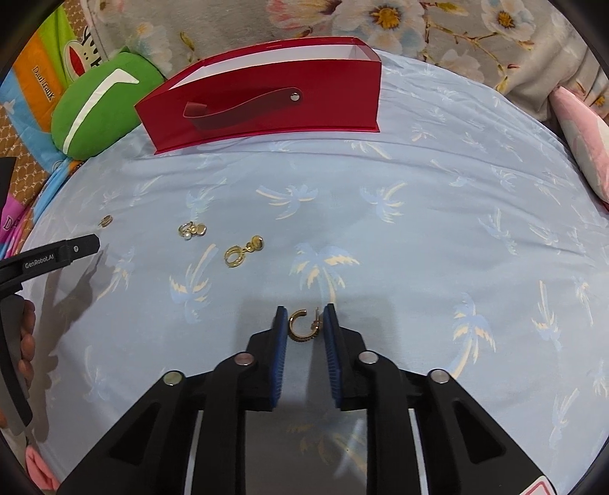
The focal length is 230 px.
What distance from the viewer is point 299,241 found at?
16.0 cm

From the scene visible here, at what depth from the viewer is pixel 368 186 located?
0.188 m

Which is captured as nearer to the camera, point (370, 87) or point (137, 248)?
point (137, 248)

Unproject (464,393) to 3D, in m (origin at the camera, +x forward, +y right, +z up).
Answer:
(0.055, 0.052, -0.045)

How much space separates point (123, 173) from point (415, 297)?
0.403 meters

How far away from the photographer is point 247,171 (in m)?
0.213

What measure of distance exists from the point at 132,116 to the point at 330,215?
0.607m

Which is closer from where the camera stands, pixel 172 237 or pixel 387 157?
pixel 172 237

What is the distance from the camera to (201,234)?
0.171 meters

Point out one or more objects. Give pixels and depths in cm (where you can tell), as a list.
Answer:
- floral blanket (418, 23)
- sheet (279, 270): 14.8 cm
- pink pillow (582, 133)

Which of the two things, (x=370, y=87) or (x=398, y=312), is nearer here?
(x=398, y=312)

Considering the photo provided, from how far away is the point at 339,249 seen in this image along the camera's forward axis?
0.503 ft

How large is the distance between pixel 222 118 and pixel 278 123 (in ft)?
0.232

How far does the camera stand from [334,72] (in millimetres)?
191

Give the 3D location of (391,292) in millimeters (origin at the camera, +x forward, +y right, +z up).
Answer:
(132, 50, -22)

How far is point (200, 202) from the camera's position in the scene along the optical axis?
19.5cm

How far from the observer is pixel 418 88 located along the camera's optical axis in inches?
13.03
